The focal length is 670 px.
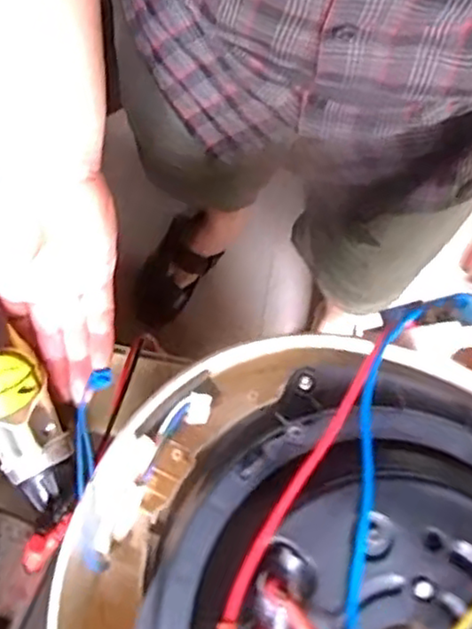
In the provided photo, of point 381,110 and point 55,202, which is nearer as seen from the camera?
point 55,202

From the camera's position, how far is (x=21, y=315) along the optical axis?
44.3cm

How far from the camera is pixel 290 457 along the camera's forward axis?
29.9 centimetres

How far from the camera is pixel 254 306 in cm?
133.7

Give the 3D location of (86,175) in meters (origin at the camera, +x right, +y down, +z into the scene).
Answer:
(-0.083, -0.077, 0.363)

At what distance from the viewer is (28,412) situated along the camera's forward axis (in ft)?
1.32

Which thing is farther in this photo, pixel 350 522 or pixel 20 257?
pixel 20 257

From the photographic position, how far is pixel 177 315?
1323mm

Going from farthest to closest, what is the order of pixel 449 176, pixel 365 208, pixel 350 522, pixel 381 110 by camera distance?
pixel 365 208 > pixel 449 176 > pixel 381 110 > pixel 350 522

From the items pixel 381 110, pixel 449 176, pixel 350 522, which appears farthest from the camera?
pixel 449 176

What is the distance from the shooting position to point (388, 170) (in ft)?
1.85

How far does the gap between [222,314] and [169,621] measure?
3.451 feet

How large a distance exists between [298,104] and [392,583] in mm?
302

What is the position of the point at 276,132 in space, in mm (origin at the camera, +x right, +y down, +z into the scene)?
(34, -155, 559)

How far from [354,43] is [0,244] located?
21.9 cm

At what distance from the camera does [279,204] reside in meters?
1.36

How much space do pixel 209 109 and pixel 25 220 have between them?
0.27 m

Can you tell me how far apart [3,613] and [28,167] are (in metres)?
0.25

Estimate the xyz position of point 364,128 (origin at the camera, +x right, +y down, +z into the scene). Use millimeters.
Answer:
(84, -124, 441)

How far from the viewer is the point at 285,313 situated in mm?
1334

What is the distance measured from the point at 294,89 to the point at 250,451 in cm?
25.3

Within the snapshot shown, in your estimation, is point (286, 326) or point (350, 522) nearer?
point (350, 522)

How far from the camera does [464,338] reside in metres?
0.31
